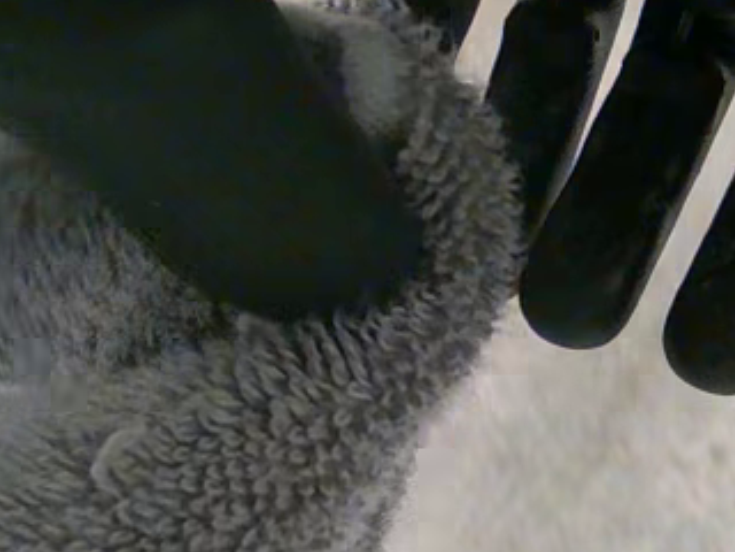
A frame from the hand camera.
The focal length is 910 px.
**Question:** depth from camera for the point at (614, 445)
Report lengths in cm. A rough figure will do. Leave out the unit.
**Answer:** 68

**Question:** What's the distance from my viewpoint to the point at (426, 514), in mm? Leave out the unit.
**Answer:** 737

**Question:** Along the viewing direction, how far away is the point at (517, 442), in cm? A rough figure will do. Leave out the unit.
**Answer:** 71

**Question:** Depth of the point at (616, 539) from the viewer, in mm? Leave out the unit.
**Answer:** 662

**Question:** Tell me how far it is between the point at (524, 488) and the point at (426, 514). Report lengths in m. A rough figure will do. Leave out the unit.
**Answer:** 0.09

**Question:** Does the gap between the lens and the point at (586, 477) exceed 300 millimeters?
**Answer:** Yep

